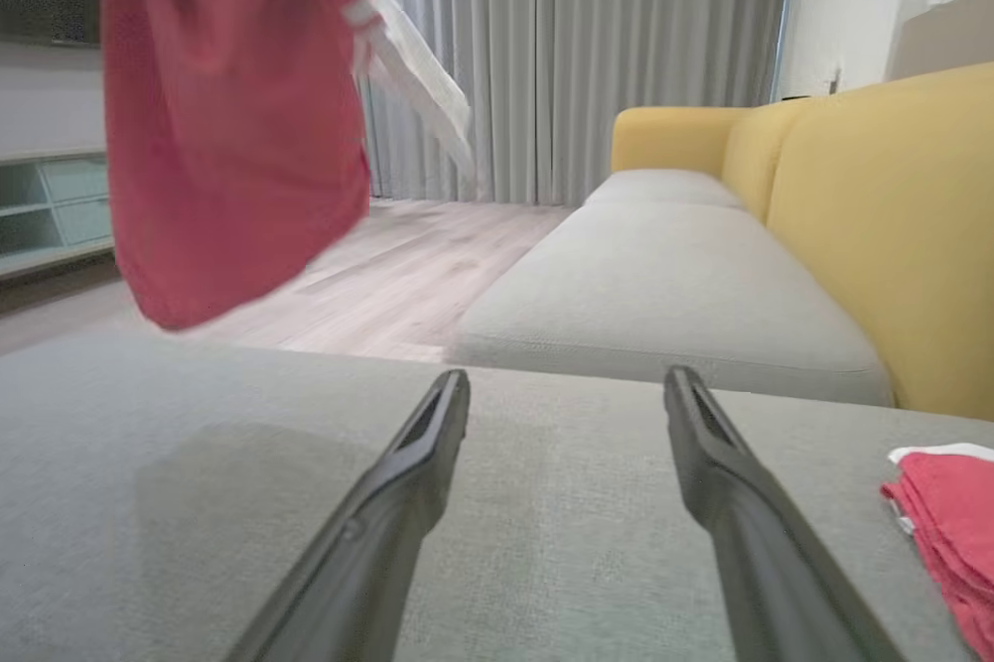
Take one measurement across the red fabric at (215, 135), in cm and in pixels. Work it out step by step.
True size ≈ 13.0 cm
Endpoints: (107, 139), (363, 130)
Apparent size = √((363 - 107)² + (139 - 130)²) = 256 px
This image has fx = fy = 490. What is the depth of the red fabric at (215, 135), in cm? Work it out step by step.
Depth = focal length × true size / apparent size = 490 × 13.0 / 256 = 24.9 cm
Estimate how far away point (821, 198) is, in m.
0.960
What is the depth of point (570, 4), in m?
3.140
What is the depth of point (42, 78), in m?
1.746
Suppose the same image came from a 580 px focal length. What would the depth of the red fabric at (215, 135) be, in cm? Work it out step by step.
Depth = focal length × true size / apparent size = 580 × 13.0 / 256 = 29.5 cm
